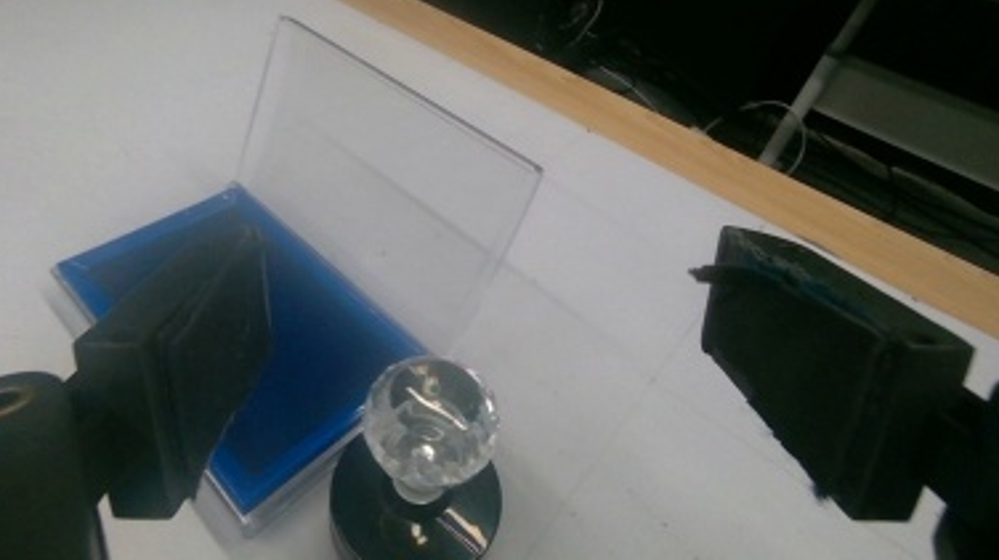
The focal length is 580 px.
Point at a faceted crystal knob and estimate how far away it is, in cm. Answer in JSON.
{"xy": [431, 420], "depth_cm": 13.9}
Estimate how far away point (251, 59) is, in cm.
39.7
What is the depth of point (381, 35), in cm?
44.5
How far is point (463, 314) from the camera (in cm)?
22.1
